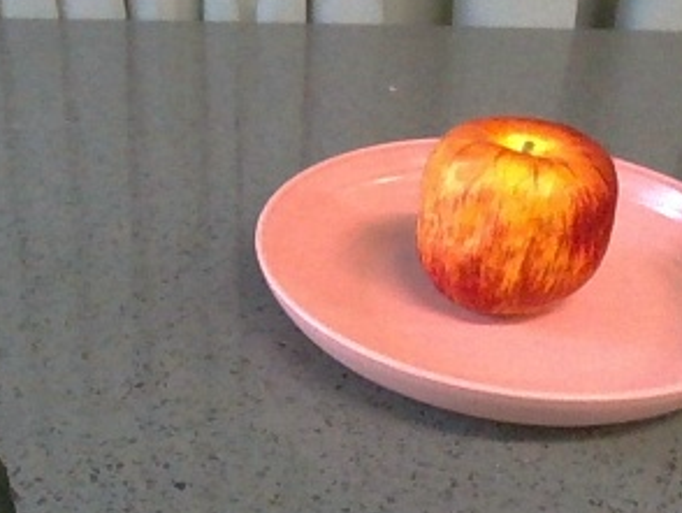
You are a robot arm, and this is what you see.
Prompt: If the fingers spread to 10cm, is the apple located at 518,207 narrow enough for them?
Response: yes

Prompt: Would moving the apple located at 518,207 left or right bring it to the horizontal centre of the image?
Response: left

